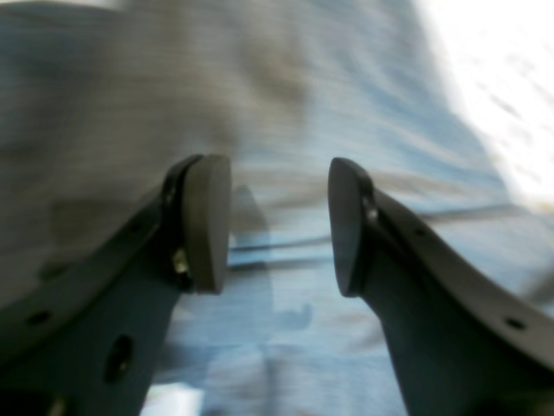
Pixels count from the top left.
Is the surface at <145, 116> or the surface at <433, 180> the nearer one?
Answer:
The surface at <145, 116>
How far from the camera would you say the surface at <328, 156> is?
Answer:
About 21.2 cm
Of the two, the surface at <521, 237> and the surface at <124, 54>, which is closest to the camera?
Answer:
The surface at <124, 54>
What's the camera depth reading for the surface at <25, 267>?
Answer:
About 16.9 cm
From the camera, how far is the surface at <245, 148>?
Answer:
About 20.3 cm
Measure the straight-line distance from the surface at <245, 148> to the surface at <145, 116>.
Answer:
About 6.3 cm
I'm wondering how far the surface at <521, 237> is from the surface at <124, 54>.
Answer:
About 30.7 cm
